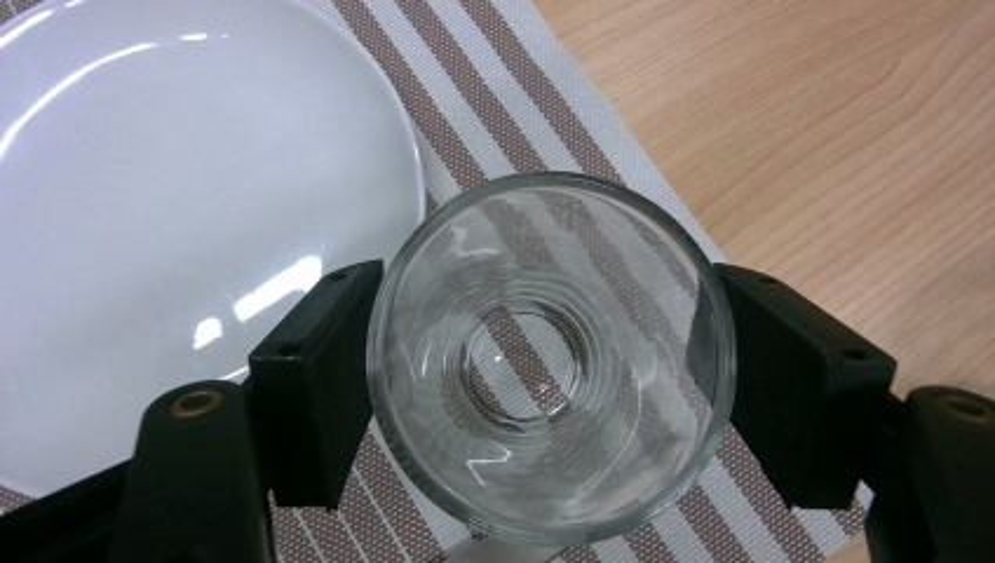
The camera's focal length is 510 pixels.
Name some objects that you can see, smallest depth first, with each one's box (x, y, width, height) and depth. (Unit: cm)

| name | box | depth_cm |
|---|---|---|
| white plate | [0, 0, 425, 495] | 20.5 |
| striped placemat | [272, 0, 596, 563] | 21.5 |

